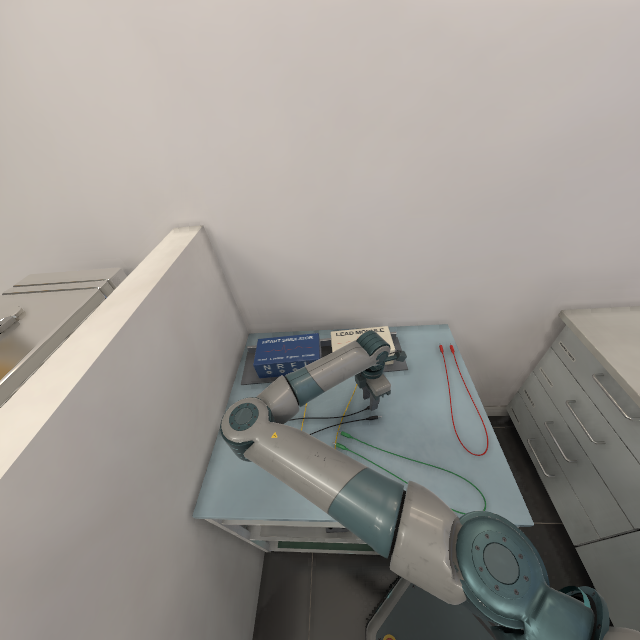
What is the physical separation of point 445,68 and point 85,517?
111.2 centimetres

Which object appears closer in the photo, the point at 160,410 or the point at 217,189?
the point at 160,410

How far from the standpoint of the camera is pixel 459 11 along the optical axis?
21.12 inches

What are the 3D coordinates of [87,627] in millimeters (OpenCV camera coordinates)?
(-378, 500, 438)

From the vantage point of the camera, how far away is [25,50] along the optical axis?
1.967 feet

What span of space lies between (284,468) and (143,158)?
0.863 metres

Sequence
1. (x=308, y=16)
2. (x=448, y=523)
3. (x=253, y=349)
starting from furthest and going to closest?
(x=253, y=349) > (x=308, y=16) > (x=448, y=523)

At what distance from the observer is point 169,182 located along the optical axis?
78.1 centimetres

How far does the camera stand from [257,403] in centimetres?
54.5

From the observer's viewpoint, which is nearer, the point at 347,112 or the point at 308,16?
the point at 308,16

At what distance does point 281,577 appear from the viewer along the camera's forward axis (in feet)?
3.955

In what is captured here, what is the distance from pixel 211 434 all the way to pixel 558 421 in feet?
4.586

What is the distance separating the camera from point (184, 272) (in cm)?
75.3

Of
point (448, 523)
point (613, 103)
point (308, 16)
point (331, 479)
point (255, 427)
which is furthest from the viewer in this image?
point (613, 103)

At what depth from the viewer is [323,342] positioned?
1.078 meters

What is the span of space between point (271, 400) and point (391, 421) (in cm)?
46.7

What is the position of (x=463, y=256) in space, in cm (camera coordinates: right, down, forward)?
(48.4, -21.4, 90.9)

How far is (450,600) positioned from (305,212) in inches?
33.98

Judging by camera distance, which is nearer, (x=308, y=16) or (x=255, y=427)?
(x=255, y=427)

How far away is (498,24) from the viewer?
0.547 metres

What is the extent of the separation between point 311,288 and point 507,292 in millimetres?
732

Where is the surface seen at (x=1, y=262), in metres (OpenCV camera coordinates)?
(-1.179, -0.213, 0.998)

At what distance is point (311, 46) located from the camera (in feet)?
1.897
